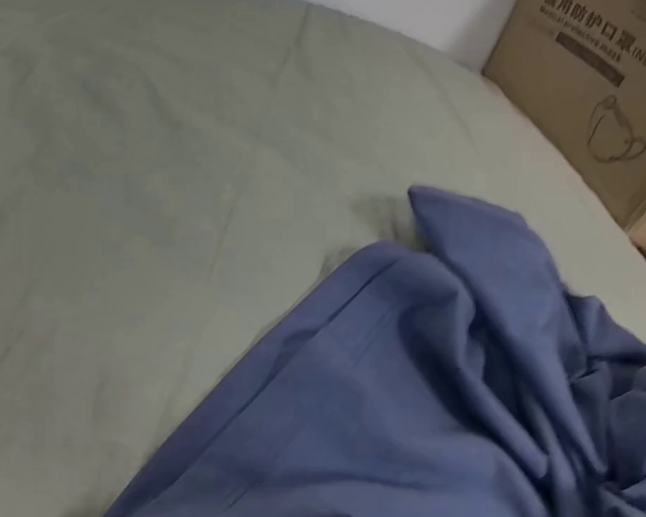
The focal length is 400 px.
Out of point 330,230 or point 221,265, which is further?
point 330,230

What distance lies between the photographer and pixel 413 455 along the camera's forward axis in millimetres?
153

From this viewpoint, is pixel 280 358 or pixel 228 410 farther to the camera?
pixel 280 358

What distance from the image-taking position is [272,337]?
5.87 inches

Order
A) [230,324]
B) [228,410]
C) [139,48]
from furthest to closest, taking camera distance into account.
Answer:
1. [139,48]
2. [230,324]
3. [228,410]

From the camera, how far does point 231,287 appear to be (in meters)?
0.163

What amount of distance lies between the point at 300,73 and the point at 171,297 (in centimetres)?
31.2

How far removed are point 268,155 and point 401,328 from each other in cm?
12.9

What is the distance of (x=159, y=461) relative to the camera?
0.102m

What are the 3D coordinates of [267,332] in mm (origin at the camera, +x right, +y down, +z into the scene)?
(-21, 29, 154)

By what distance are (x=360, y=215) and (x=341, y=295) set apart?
6.5cm

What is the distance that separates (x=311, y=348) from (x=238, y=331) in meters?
0.035

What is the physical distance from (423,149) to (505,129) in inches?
12.53

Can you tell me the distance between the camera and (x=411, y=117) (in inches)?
16.05

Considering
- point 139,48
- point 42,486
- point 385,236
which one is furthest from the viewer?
point 139,48

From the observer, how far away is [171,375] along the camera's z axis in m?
0.125

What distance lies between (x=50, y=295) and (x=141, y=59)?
0.263 meters

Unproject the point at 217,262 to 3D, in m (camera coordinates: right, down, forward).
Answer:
(-0.045, 0.001, 0.169)

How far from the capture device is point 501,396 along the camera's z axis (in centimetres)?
17.4

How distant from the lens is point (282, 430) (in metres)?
0.141

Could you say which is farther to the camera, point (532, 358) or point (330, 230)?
point (330, 230)

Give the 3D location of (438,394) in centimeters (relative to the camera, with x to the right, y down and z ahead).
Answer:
(5.7, 6.1, 18.3)

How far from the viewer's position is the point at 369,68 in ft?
1.627
